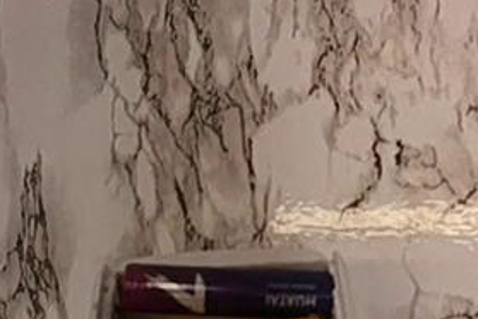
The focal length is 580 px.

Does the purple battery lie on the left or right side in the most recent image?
left
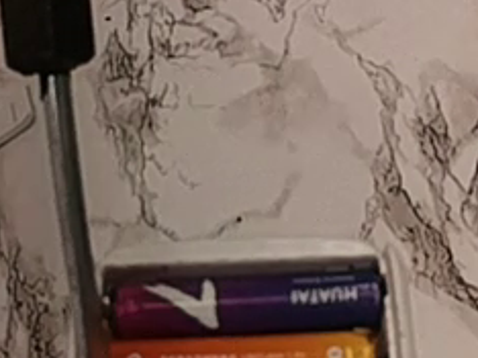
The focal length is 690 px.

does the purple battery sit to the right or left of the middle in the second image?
right
